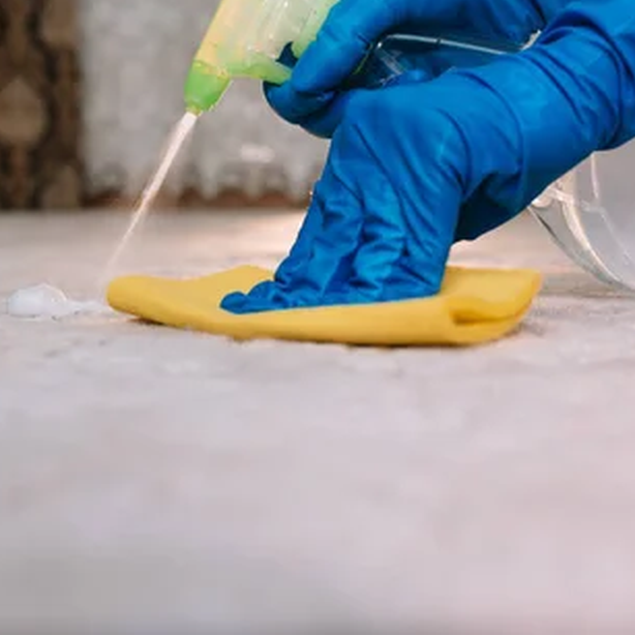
At what distance from the camera does pixel x=474, y=123 appear?
1) 134 cm
2) 62 cm
2) 62 cm
Is the camera more than 100 cm away from the yellow cleaning cloth at x=338, y=325?
1) Yes
2) No
2) No
From this vantage point, how far off is the blue rubber glove at x=538, y=106?
1) 63 cm
2) 138 cm
1) 63 cm
